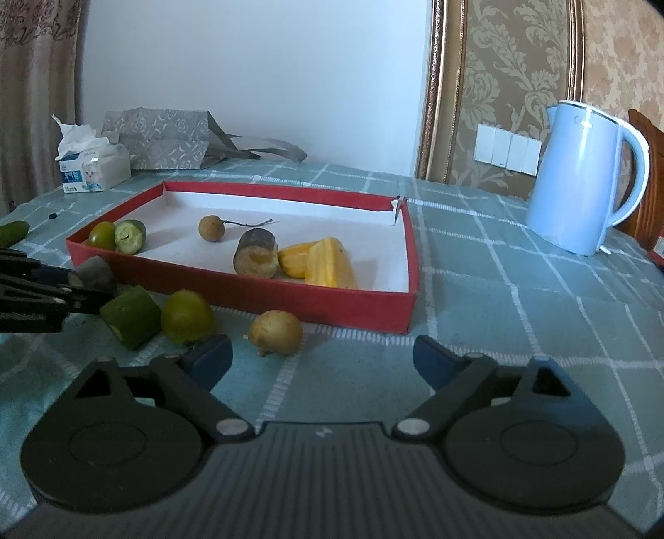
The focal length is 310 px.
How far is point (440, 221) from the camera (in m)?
0.405
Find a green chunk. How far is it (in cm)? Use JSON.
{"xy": [131, 317], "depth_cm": 16.2}
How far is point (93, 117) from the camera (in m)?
0.846
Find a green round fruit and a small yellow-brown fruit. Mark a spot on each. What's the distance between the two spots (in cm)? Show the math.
Green round fruit: pixel (187, 316), depth ≈ 17.0 cm
Small yellow-brown fruit: pixel (276, 332), depth ≈ 17.2 cm
Difference across the image ≈ 5.5 cm
Depth difference = 17.2 - 17.0 = 0.2 cm
Straight-line distance = √(difference across the image² + depth difference²) = √(5.5² + 0.2²) = 5.5 cm
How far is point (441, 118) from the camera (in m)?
0.599
